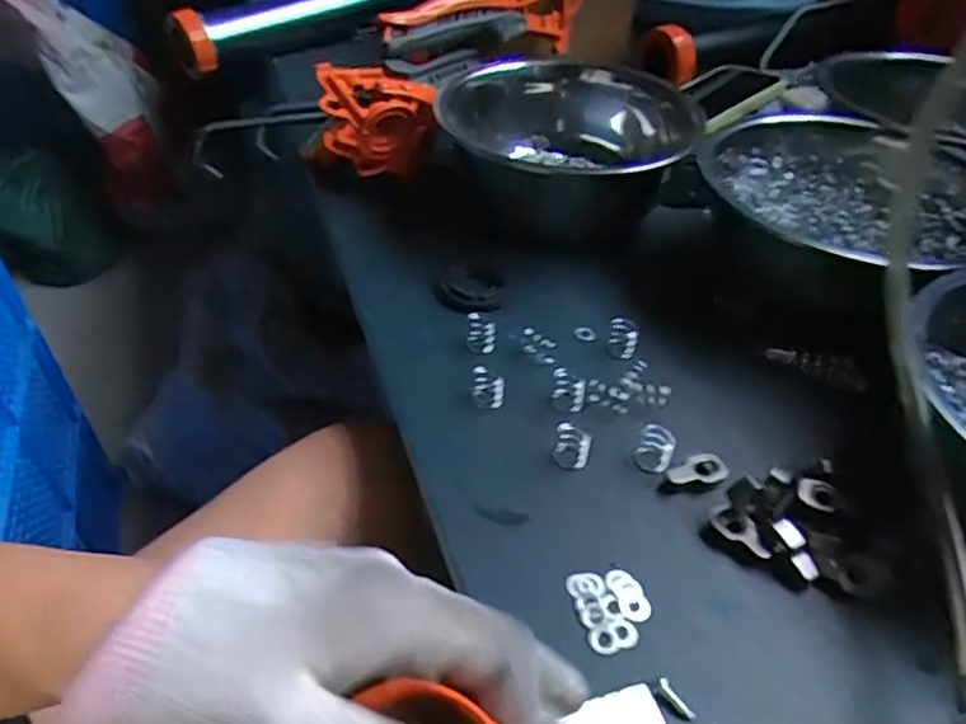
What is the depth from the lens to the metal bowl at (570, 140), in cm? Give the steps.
Opposite edges: (436, 120), (705, 120)
True span parallel to the image plane ≈ 20.0 cm
Span in the image = 705 - 436 = 269 px
Focal length ≈ 710 px
Distance = focal length * true span / span in the image = 710 * 20.0 / 269 = 52.8 cm
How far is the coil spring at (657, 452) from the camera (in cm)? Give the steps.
Opposite edges: (662, 426), (645, 473)
True span parallel to the image plane ≈ 2.5 cm
Span in the image = sqrt((662 - 645)^2 + (473 - 426)^2) = 50 px
Distance = focal length * true span / span in the image = 710 * 2.5 / 50 = 35.5 cm
